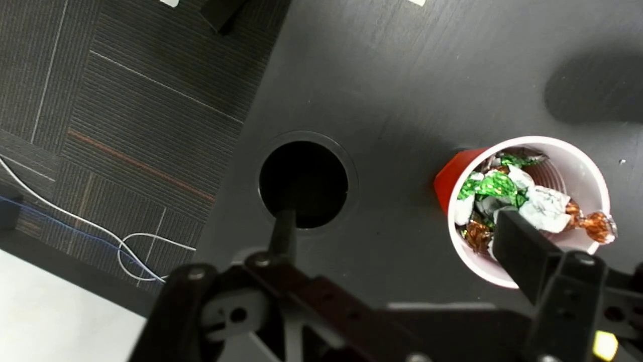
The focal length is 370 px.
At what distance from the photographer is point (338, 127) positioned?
29.4 cm

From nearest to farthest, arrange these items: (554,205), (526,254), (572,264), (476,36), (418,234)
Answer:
(572,264) < (526,254) < (554,205) < (476,36) < (418,234)

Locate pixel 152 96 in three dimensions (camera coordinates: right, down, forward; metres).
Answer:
(-0.494, -0.243, 1.061)

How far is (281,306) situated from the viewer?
0.097m

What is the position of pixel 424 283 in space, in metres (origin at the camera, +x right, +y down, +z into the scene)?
(0.086, 0.088, 0.318)

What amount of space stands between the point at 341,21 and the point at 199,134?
0.886 meters

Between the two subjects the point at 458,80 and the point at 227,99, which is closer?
the point at 458,80

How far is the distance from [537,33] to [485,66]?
4.0 centimetres

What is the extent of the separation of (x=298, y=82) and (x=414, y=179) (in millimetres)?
120

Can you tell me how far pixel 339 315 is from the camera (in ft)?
0.278

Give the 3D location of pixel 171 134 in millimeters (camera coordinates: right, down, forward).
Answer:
(-449, -136, 1083)

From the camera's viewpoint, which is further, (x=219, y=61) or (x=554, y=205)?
(x=219, y=61)

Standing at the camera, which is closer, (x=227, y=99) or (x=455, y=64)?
(x=455, y=64)

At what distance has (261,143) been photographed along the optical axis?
30.3cm

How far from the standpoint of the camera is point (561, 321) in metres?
0.081

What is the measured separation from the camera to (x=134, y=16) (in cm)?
101.2

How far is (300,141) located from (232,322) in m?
0.200

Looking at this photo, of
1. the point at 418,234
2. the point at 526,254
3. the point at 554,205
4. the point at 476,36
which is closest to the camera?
the point at 526,254

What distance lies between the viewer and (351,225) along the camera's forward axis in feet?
1.025

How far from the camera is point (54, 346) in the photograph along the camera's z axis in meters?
0.905

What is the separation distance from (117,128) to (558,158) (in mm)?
1164

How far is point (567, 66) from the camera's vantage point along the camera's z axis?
26.7 cm

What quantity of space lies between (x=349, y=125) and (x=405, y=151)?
0.049 meters
